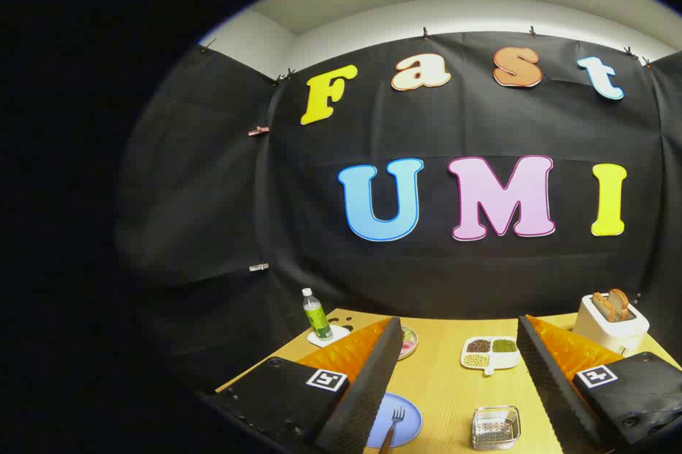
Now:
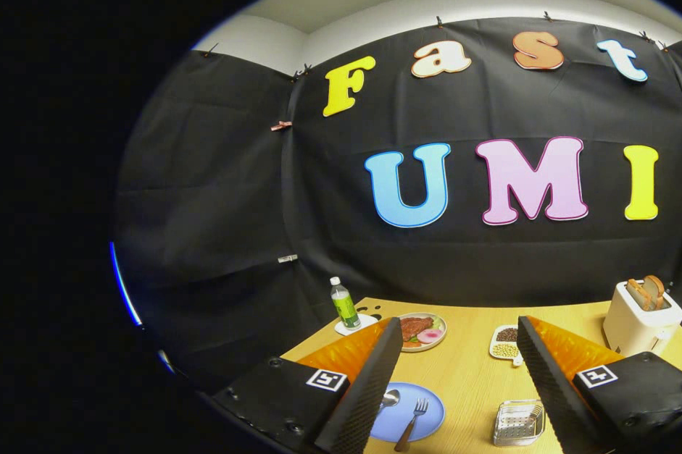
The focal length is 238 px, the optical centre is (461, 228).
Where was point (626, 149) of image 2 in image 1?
[595, 167]
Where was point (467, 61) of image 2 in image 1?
[446, 75]
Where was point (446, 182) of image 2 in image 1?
[417, 197]
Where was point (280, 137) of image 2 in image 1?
[257, 142]
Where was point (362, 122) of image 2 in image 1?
[338, 133]
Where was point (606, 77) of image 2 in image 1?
[582, 95]
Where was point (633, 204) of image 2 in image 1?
[600, 221]
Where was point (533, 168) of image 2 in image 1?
[503, 186]
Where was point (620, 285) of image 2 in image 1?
[586, 298]
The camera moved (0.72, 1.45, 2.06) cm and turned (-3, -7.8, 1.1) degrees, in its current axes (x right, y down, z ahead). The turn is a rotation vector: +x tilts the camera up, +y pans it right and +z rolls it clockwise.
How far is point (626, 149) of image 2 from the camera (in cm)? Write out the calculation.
In image 1: (595, 167)
Lens distortion: too large to triangulate
Estimated depth: about 63.7 cm
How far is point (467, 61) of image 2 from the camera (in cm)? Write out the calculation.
In image 1: (446, 75)
Lens distortion: too large to triangulate
Estimated depth: about 71.2 cm
